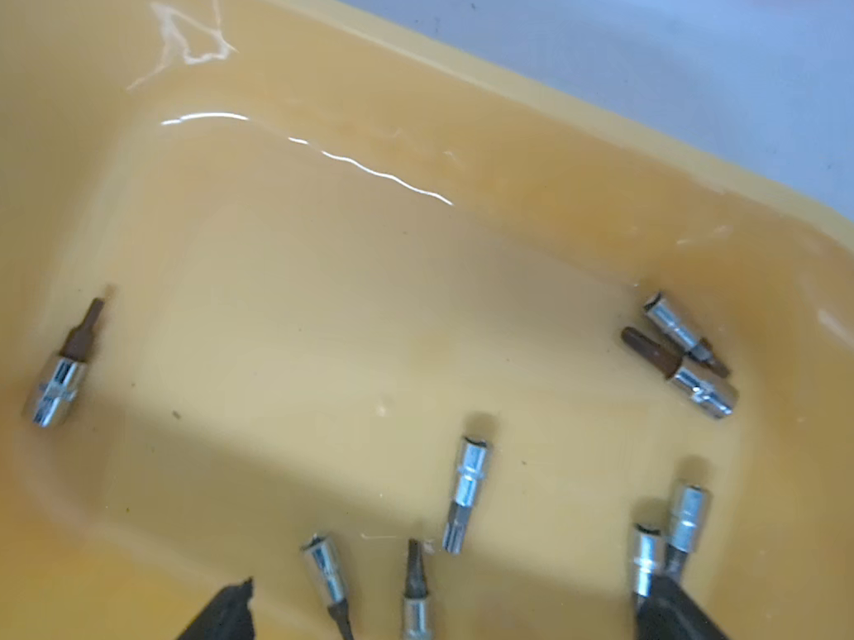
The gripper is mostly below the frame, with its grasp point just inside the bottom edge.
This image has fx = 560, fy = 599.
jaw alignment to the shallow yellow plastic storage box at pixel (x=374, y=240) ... 0.9 in to the left, 0.9 in up
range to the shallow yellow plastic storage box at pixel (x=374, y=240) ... 7.1 in
